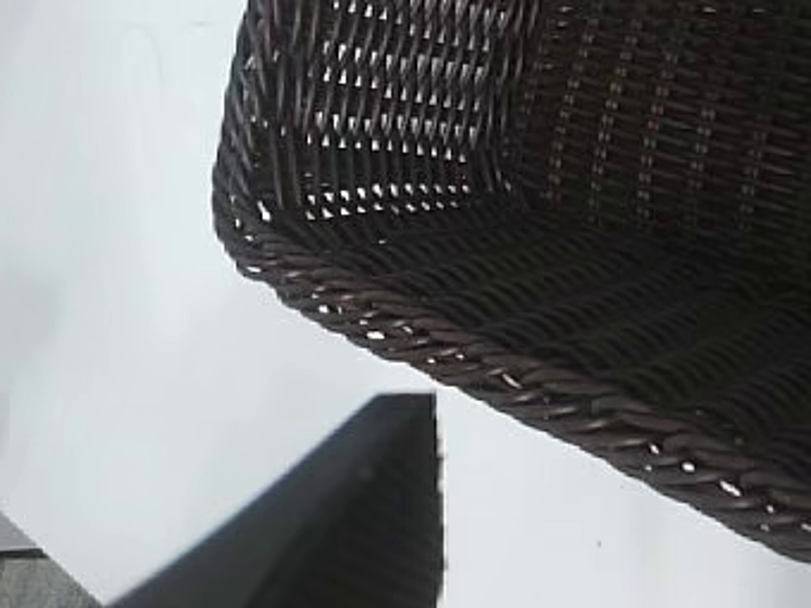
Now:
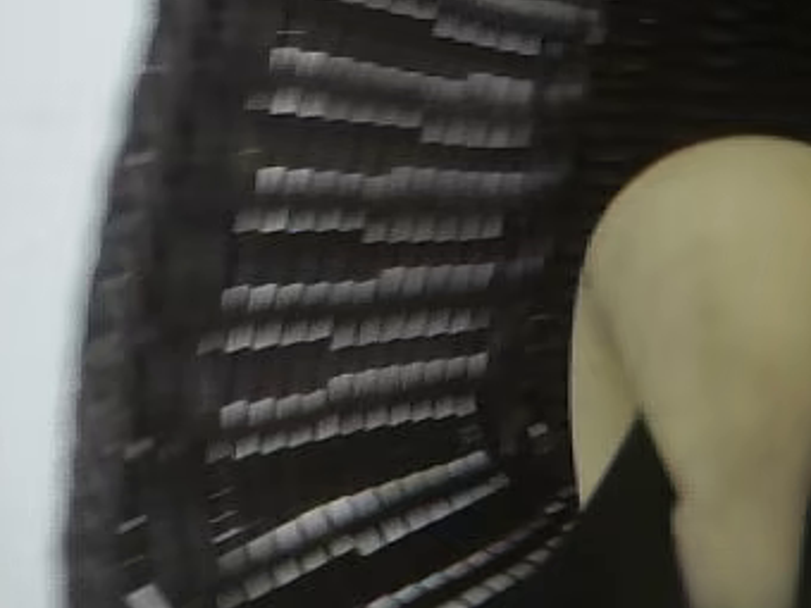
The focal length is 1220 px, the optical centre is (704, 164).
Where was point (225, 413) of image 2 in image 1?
[317, 117]
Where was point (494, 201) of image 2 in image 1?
[487, 27]
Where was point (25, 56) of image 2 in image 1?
out of view
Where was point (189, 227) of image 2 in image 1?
out of view
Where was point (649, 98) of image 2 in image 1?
out of view
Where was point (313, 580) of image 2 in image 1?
on the gripper
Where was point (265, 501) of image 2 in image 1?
on the gripper
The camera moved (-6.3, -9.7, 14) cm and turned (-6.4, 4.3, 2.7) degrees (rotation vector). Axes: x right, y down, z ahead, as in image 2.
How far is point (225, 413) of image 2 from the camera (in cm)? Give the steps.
Same point in image 1: (317, 117)
Lens distortion: small
Without the rotation = (317, 117) rotated by (6.4, -4.3, -2.7) degrees = (204, -3)
Shift in y = -3 - 413 = -416 px
Pixels from centre = -3 - 164 = -167 px
Depth = (focal length × move down - pixels from centre × move ahead) / shift = (1220 × (-9.7) - (-167) × 14) / (-416) = (-11834 - (-2338)) / (-416) = -9496 / (-416) = 22.8 cm
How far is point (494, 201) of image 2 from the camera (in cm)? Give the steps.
Same point in image 1: (487, 27)
Lens distortion: small
Without the rotation = (487, 27) rotated by (6.4, -4.3, -2.7) degrees = (376, -104)
Shift in y = -104 - 201 = -305 px
Pixels from centre = -104 - 164 = -268 px
Depth = (focal length × move down - pixels from centre × move ahead) / shift = (1220 × (-9.7) - (-268) × 14) / (-305) = (-11834 - (-3752)) / (-305) = -8082 / (-305) = 26.5 cm
